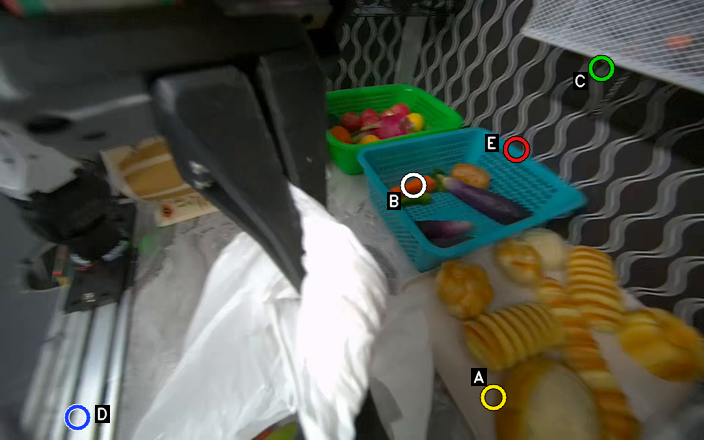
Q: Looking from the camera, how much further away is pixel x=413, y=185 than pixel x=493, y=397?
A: Approximately 9.1 inches
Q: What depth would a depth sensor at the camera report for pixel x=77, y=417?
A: Approximately 10.9 inches
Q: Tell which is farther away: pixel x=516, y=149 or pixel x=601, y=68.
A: Pixel x=516, y=149
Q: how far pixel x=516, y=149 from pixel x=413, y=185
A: Approximately 9.0 inches
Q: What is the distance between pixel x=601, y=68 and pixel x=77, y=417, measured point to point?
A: Approximately 33.5 inches
